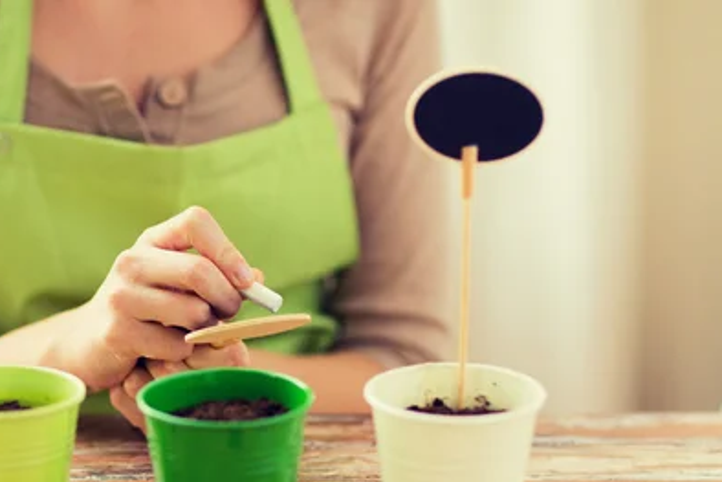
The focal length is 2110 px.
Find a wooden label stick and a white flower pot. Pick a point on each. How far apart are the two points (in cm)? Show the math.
Wooden label stick: pixel (466, 266), depth ≈ 100.0 cm
White flower pot: pixel (453, 466), depth ≈ 96.8 cm
Difference in the image plane ≈ 9.4 cm
Depth difference = 100.0 − 96.8 = 3.2 cm
Distance = √(difference in the image plane² + depth difference²) = √(9.4² + 3.2²) = 9.9 cm
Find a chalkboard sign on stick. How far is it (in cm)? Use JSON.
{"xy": [471, 140], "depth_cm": 101.9}
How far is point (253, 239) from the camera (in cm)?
137.5
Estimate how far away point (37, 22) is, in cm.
136.7
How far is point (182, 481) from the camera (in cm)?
97.8
